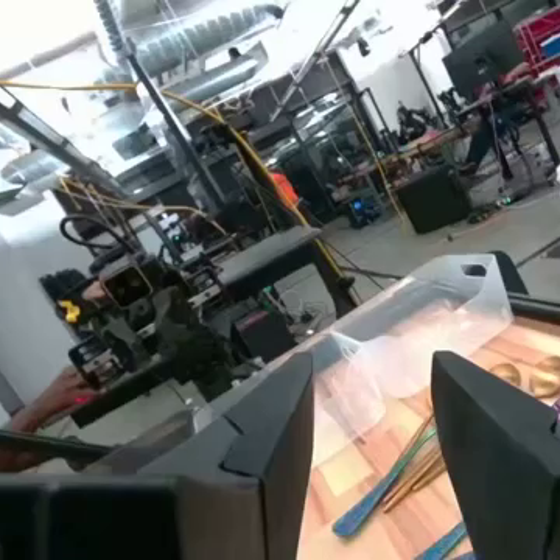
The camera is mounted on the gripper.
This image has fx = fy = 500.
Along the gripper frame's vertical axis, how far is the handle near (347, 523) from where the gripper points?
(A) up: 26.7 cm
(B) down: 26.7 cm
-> B
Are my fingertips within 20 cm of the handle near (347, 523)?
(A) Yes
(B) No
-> B
